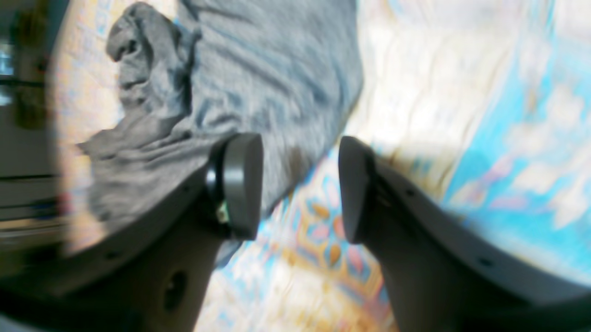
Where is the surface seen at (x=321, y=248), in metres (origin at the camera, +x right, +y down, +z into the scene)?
(0.020, 0.067, 0.205)

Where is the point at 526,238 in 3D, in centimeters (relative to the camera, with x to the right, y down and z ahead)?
(11.9, 3.7, 12.9)

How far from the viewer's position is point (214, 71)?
0.930ft

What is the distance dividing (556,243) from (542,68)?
8.9 cm

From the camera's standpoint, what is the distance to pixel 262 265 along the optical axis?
24.7 centimetres

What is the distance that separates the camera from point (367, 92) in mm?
181

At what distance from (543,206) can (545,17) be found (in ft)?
0.32

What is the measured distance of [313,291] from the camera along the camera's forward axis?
8.32 inches

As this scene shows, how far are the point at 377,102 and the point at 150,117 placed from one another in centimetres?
33.9

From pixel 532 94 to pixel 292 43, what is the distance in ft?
0.55

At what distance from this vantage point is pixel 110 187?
0.48 metres

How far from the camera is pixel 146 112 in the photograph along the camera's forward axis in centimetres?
38.3

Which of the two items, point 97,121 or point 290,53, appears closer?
point 290,53

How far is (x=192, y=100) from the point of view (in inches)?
12.32

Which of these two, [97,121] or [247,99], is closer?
[247,99]

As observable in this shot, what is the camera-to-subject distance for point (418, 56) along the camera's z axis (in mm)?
162

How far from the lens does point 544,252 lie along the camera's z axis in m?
0.13

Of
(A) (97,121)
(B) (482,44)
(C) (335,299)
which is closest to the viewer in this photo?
(B) (482,44)

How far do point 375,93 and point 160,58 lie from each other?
30.2 centimetres

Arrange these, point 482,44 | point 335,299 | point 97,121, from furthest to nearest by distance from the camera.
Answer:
point 97,121 > point 335,299 > point 482,44

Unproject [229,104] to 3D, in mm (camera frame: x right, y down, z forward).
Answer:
(-70, -65, 268)

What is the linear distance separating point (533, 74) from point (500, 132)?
0.03 metres
